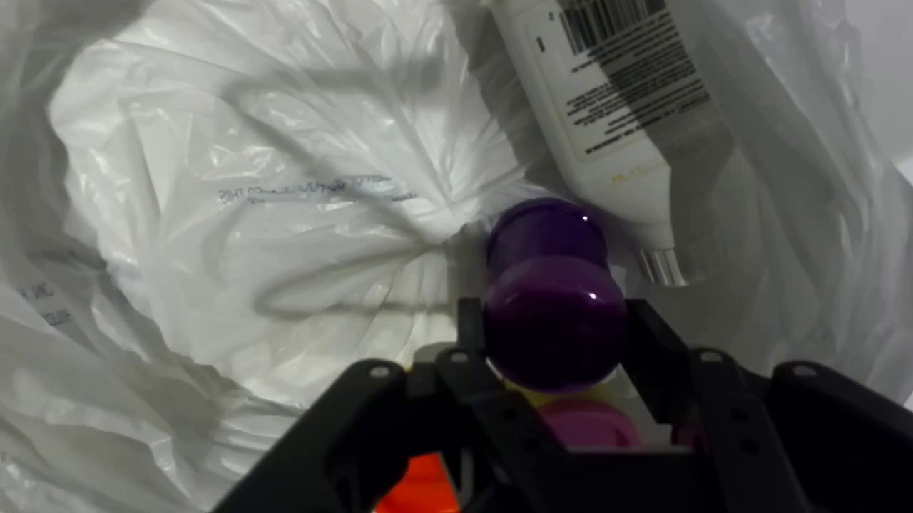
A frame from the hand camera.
What would you say the width of the purple cup is, in mm? Leave out the unit.

37

The purple cup is how far from the camera, in mm? Leave out the unit.

143

